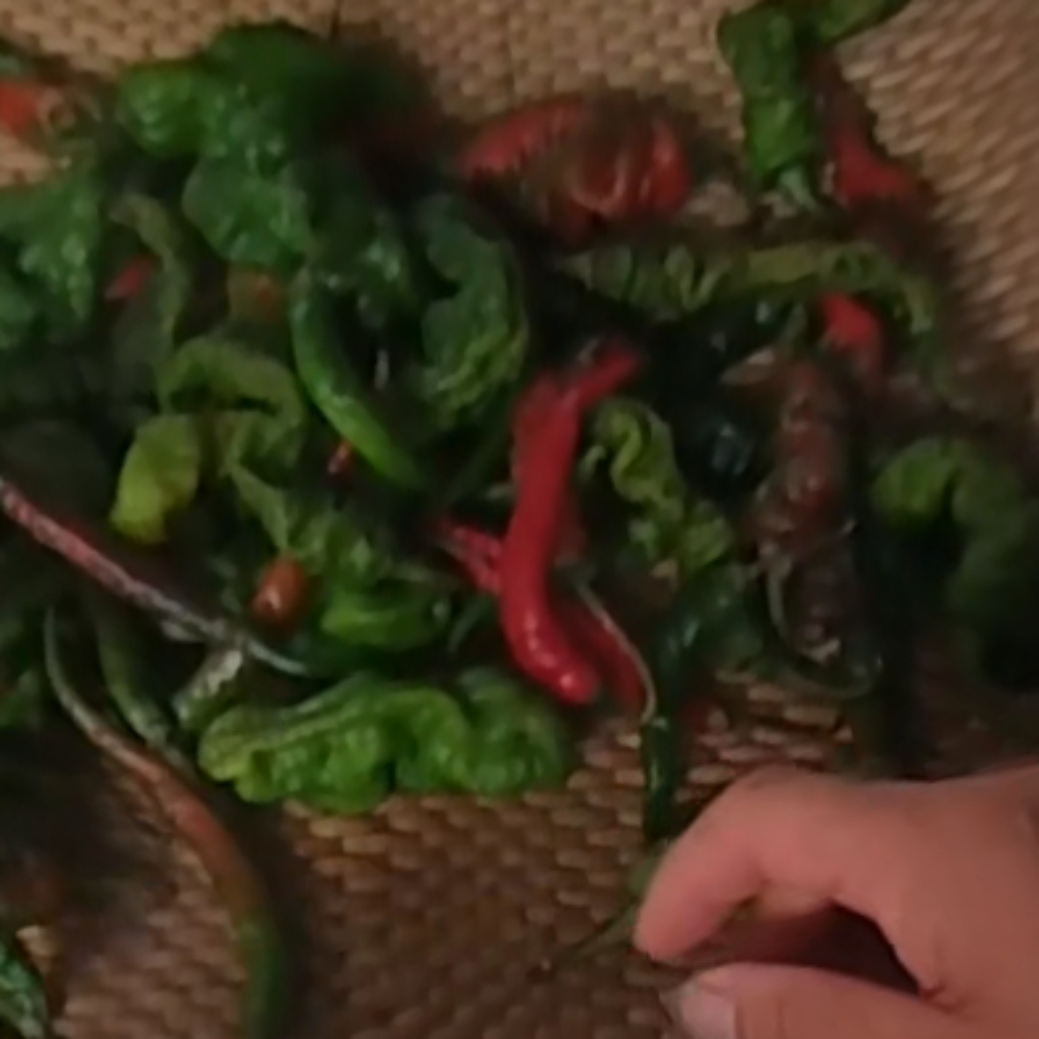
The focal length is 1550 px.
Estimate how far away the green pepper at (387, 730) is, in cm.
40.6
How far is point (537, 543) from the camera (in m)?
0.410
